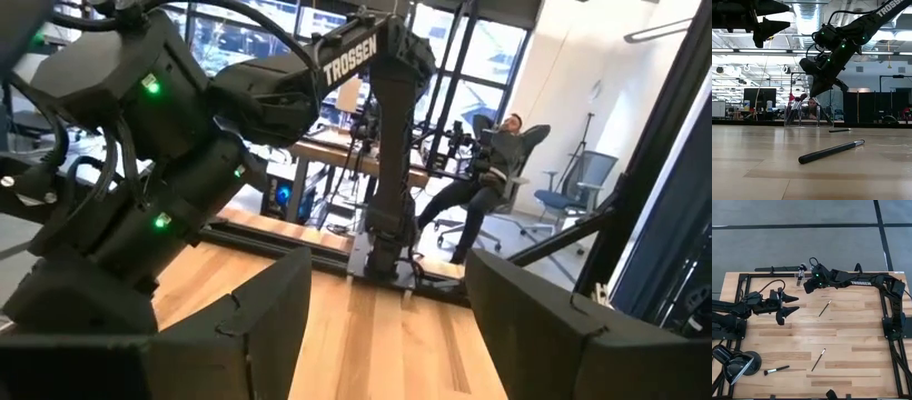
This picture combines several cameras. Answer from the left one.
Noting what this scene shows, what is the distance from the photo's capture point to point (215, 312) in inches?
2.61

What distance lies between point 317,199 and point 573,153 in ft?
8.905

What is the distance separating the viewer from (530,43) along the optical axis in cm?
371.9

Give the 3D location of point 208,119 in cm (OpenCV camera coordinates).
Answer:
(-10.3, -5.8, 24.7)

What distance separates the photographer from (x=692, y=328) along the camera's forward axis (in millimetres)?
654

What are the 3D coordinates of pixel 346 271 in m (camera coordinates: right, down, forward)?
(-0.021, 0.124, 0.653)

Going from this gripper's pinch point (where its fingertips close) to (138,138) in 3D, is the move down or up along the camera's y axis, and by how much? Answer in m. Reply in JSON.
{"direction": "up", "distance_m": 0.059}

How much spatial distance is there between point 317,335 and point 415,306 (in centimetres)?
20.1

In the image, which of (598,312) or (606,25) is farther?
(606,25)

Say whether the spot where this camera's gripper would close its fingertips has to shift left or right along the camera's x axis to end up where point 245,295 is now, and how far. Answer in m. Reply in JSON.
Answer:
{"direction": "left", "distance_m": 0.033}

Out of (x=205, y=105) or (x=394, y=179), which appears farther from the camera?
(x=394, y=179)

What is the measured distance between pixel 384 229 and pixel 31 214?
0.470m

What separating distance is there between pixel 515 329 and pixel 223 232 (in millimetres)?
674

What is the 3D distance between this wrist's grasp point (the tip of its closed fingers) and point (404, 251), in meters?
0.624

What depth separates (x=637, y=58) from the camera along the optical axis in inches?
133.29

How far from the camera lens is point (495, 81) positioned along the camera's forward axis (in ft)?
13.204

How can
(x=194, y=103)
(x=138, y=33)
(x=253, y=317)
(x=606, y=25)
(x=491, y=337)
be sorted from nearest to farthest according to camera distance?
1. (x=253, y=317)
2. (x=491, y=337)
3. (x=138, y=33)
4. (x=194, y=103)
5. (x=606, y=25)

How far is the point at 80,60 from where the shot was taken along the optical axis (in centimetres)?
19.1

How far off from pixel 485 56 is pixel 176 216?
4412mm

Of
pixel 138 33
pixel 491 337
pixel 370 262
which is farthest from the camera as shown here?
pixel 370 262

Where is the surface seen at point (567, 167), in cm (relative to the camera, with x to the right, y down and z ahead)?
(216.3, -37.4, 369.4)

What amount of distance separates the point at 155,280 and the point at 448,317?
485 mm

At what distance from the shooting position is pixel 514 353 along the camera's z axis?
0.264 ft

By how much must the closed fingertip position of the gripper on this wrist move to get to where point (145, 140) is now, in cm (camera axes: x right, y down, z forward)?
(-14.1, -5.8, 11.1)

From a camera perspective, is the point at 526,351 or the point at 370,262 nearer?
the point at 526,351

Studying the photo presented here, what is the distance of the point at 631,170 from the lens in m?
0.563

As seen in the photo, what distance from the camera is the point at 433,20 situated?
3631 mm
